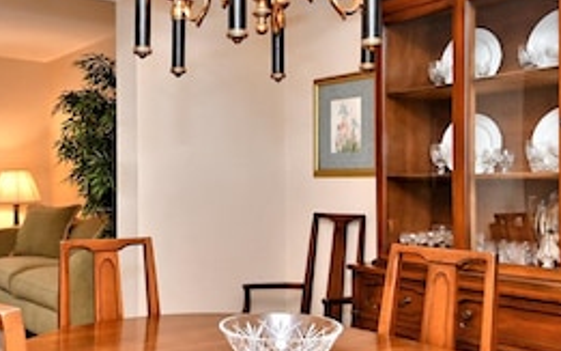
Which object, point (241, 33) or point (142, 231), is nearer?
point (241, 33)

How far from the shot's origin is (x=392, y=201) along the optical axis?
2.84m

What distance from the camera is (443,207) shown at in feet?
8.95

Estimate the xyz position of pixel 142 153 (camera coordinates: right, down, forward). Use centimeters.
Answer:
(-72, -11, 331)

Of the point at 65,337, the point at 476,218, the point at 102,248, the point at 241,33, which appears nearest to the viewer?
the point at 241,33

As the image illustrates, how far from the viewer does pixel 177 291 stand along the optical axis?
11.2 feet

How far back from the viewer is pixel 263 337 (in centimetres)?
152

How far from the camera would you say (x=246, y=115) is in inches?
146

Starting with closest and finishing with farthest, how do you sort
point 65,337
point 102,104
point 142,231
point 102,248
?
point 65,337
point 102,248
point 142,231
point 102,104

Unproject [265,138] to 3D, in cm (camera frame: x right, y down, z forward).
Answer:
(-10, -21, 380)

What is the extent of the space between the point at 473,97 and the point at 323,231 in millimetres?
1328

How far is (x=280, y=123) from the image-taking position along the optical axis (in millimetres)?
3868

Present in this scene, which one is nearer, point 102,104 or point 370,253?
point 370,253

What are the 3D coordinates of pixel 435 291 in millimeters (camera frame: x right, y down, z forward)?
(441, 339, 1897)

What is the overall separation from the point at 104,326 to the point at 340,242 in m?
1.78

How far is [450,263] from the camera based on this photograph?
73.1 inches

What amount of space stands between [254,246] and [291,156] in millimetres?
577

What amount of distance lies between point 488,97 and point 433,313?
1010 mm

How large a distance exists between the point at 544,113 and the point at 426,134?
53 centimetres

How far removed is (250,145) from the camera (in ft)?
12.3

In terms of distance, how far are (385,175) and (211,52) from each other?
4.29 feet

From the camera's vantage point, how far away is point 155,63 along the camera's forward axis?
3399mm
